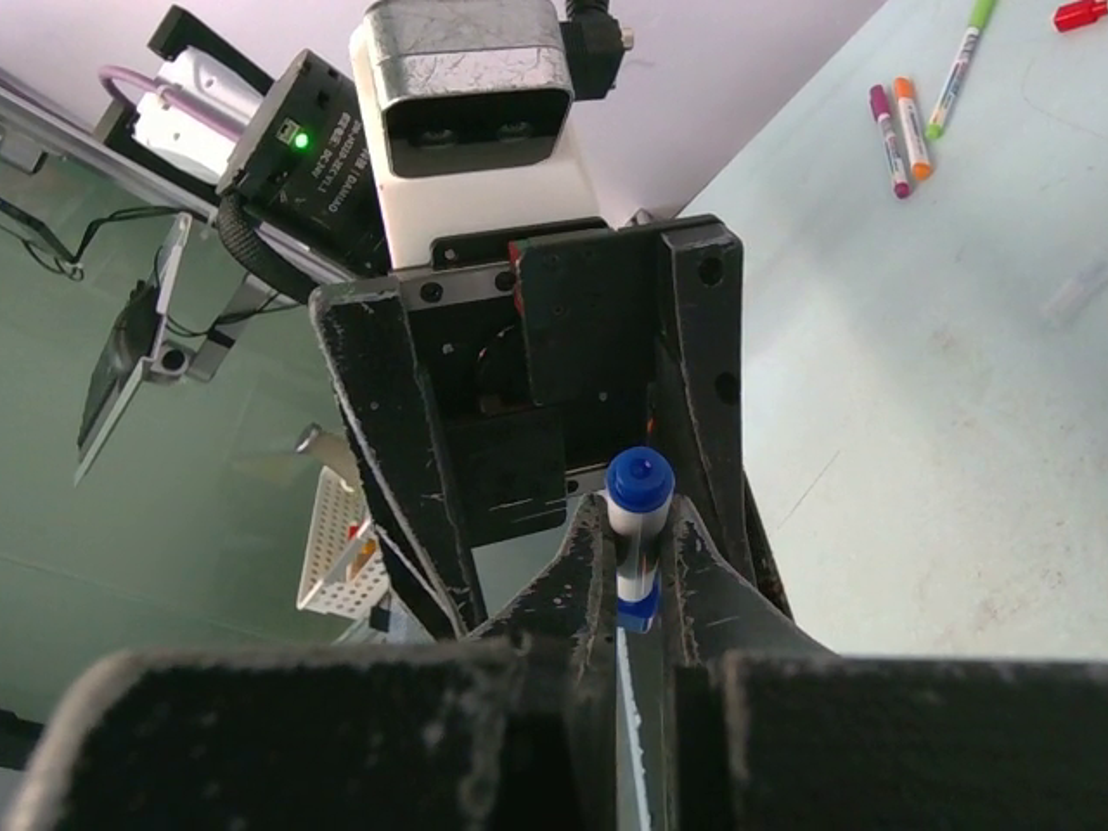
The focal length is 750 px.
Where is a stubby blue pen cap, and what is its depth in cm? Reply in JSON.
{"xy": [641, 475], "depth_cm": 12.2}
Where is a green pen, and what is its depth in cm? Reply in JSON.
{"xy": [972, 38], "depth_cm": 57.1}
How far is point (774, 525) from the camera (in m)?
0.506
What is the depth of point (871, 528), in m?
0.446
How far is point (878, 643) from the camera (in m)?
0.408
